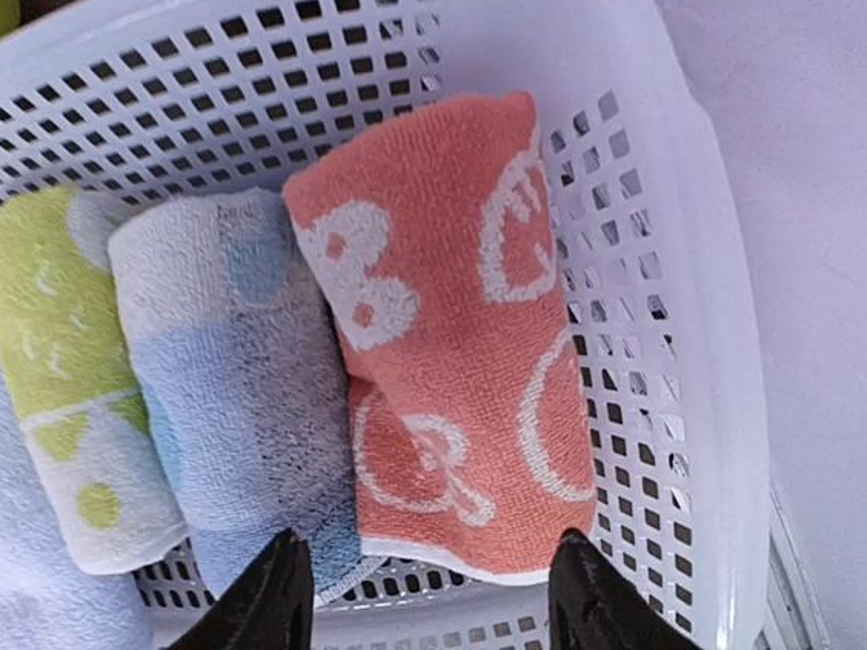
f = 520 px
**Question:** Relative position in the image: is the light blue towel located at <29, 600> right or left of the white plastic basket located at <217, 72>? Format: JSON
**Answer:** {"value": "left"}

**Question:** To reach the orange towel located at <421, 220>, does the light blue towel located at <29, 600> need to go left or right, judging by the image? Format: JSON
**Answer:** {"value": "right"}

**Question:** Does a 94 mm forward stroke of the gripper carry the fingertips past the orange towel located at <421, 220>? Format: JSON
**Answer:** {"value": true}

